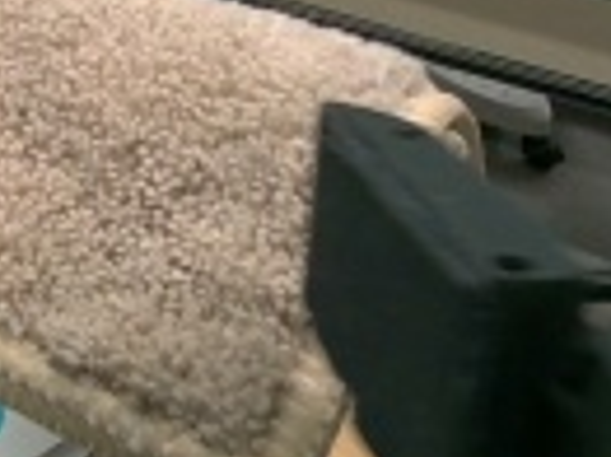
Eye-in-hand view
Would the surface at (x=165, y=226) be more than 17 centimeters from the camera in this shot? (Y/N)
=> N
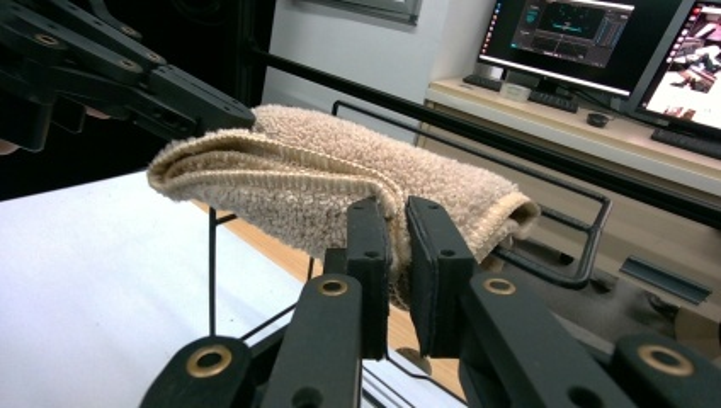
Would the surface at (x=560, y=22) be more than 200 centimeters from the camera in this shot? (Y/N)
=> N
